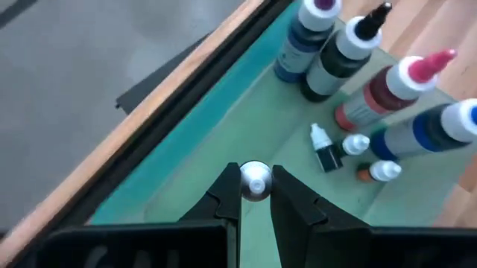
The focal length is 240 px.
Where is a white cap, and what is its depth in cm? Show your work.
Location: (317, 18)
Endpoints: (298, 15), (337, 15)
Size in the image = 337 - 298 = 39 px
True size ≈ 2.8 cm
Distance = focal length * true size / size in the image = 240 * 2.8 / 39 = 17.2 cm
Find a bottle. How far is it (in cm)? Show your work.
Location: (345, 54)
Endpoints: (332, 35), (363, 65)
Size in the image = sqrt((363 - 332)^2 + (65 - 35)^2) = 43 px
True size ≈ 3.4 cm
Distance = focal length * true size / size in the image = 240 * 3.4 / 43 = 19.0 cm
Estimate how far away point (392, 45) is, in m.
0.284
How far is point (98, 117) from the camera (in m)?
1.087
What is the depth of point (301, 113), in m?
0.257
